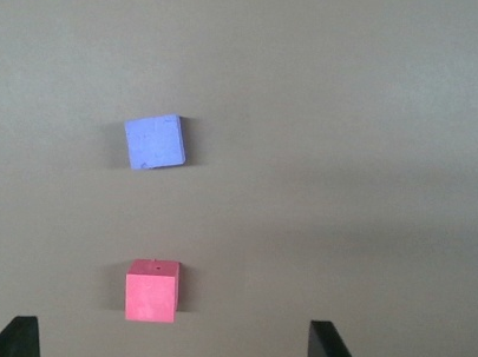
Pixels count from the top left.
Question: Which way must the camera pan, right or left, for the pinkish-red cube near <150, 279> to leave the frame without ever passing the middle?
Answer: right

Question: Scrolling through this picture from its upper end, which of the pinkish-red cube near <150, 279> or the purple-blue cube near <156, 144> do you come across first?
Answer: the purple-blue cube

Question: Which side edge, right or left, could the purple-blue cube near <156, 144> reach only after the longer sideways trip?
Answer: right

